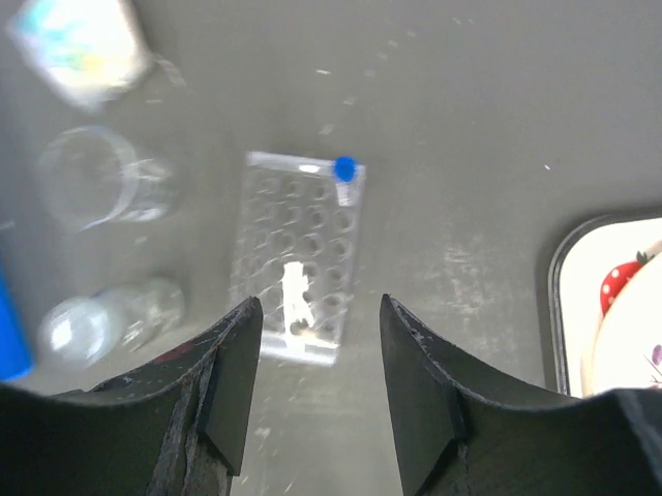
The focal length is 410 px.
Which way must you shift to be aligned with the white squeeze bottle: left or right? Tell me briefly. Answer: Easy: left.
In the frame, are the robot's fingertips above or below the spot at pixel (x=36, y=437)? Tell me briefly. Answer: In the frame, the robot's fingertips are above the spot at pixel (x=36, y=437).
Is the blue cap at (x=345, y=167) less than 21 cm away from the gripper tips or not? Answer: yes
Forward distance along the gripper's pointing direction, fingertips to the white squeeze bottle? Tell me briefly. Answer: Roughly 4.7 cm.
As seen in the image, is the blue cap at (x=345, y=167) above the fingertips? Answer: Yes.
